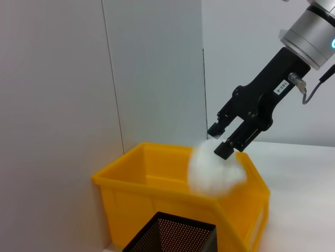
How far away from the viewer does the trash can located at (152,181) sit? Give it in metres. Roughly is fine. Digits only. 0.56
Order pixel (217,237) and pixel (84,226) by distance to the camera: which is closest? pixel (217,237)
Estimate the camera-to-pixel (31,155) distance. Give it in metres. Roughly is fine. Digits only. 0.35
